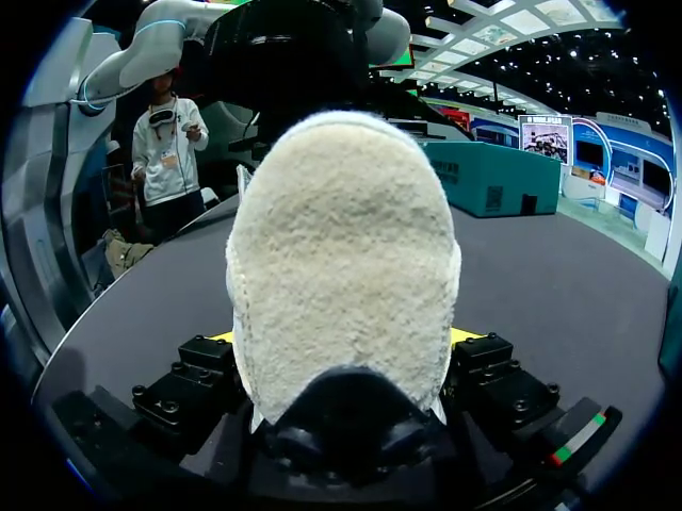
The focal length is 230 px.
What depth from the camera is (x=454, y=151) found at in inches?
15.95

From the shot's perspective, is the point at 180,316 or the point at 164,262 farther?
the point at 164,262

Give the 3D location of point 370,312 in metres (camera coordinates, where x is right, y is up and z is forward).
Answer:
(0.006, -0.016, 0.052)

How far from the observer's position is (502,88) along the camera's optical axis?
14.560 feet

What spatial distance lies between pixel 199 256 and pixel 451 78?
7.37m

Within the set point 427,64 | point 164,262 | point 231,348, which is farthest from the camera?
point 427,64

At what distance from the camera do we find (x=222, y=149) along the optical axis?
84.49 inches

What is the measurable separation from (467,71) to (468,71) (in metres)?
0.04

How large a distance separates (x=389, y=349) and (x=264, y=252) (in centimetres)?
4.0

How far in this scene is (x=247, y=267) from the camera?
55mm

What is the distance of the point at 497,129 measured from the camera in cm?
489.8

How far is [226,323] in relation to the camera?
15.9 cm

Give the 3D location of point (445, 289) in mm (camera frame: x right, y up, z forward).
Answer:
(27, -12, 57)

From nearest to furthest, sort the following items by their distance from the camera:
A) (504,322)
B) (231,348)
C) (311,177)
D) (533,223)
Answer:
(311,177), (231,348), (504,322), (533,223)

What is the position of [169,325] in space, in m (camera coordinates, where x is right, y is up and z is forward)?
(-0.159, -0.073, 0.149)

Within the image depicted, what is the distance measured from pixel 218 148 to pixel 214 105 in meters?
0.57

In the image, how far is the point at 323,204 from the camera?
52 millimetres

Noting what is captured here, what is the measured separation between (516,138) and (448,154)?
710.6cm

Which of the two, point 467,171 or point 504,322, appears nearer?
point 504,322

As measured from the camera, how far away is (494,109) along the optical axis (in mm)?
4764

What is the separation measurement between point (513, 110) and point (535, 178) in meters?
7.59

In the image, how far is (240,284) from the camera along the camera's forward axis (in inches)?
2.15

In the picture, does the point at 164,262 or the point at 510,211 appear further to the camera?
the point at 510,211
